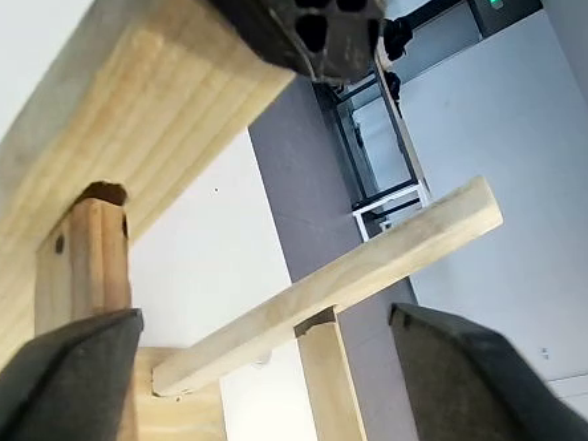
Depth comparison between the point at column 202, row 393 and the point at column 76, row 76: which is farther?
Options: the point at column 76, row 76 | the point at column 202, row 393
the point at column 202, row 393
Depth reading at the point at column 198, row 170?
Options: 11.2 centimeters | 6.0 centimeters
11.2 centimeters
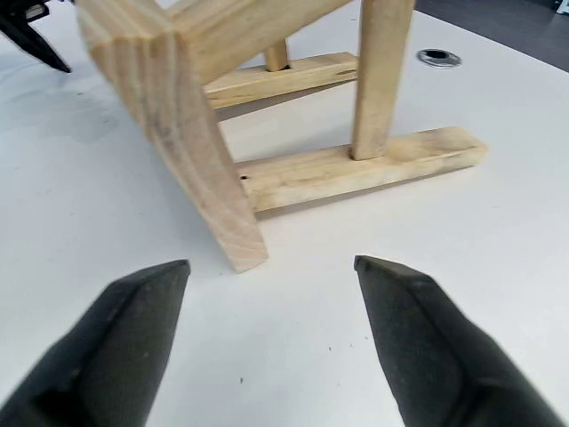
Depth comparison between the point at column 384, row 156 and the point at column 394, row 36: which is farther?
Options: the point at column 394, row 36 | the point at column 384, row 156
the point at column 384, row 156
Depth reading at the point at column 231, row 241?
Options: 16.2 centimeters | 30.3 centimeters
16.2 centimeters
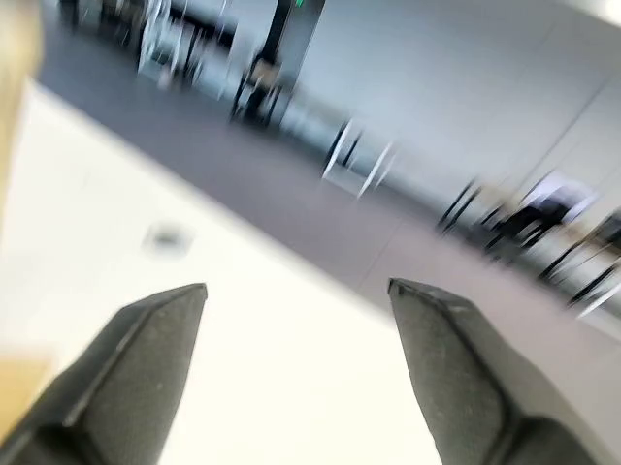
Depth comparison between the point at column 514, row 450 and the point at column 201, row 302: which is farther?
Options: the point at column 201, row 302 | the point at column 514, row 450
the point at column 201, row 302
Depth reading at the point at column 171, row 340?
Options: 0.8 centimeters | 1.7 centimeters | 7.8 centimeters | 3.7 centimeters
7.8 centimeters
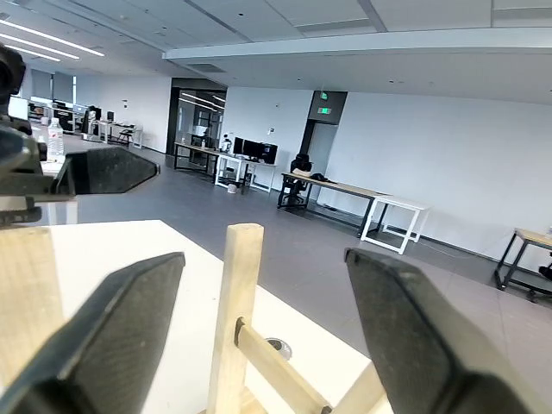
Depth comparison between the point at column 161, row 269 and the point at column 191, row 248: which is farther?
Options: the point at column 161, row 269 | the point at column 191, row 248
the point at column 191, row 248
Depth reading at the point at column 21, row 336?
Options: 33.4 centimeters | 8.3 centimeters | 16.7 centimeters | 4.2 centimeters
16.7 centimeters
